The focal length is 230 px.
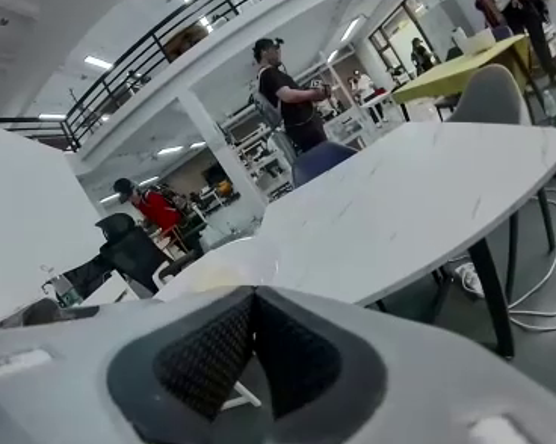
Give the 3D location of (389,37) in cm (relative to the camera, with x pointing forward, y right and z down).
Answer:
(427.8, 294.1, -443.1)

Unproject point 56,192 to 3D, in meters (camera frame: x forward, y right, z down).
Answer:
(1.319, -1.718, -0.143)

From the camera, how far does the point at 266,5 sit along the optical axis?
7.608 ft

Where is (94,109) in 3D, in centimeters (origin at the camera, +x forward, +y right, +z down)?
(304.4, -335.1, -191.2)

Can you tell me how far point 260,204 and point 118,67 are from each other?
3.564 metres

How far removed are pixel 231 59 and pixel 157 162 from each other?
3.147 meters

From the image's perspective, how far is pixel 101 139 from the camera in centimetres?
303.1

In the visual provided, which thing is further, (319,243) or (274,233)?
(274,233)

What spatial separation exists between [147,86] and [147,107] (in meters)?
0.336

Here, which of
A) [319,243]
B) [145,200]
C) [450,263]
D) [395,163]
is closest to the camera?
[319,243]

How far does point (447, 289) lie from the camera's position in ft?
3.060

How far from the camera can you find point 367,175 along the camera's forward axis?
634 millimetres

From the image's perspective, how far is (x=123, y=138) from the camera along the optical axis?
121.46 inches

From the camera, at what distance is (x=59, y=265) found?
40.25 inches

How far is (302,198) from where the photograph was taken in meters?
0.808

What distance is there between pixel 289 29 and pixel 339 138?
6.480 feet

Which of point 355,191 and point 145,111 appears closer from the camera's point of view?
point 355,191

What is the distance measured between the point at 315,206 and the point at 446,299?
78.2cm

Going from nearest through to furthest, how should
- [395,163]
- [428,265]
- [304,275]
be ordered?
1. [428,265]
2. [304,275]
3. [395,163]

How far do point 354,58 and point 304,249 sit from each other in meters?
6.270

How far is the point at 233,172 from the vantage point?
128.36 inches

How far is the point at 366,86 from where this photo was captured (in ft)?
14.744

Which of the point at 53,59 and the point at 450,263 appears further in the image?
the point at 53,59
